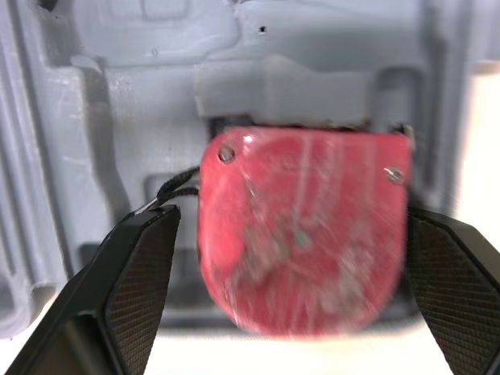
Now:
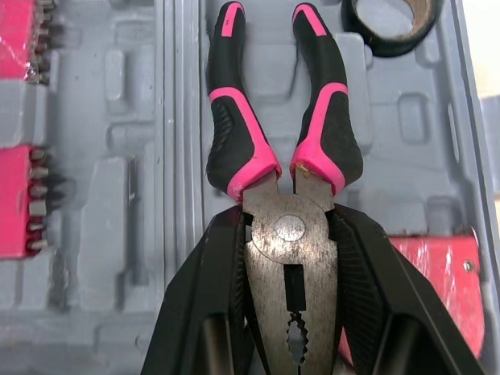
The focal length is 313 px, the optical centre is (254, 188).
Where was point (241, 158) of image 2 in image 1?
out of view
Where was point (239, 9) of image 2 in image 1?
out of view
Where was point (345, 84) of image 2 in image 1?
out of view
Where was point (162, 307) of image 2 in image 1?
on the gripper
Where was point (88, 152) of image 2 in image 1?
out of view
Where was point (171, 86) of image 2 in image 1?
out of view
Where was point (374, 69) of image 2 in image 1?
out of view
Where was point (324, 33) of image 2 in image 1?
out of view
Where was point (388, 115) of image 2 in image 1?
out of view
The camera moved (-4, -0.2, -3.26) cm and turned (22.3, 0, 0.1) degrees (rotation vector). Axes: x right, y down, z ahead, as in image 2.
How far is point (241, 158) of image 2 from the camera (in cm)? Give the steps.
In image 1: out of view, so can't triangulate
Depth by eye ≈ 9.1 cm
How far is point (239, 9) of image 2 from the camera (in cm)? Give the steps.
In image 1: out of view, so can't triangulate
Depth by eye ≈ 12.3 cm
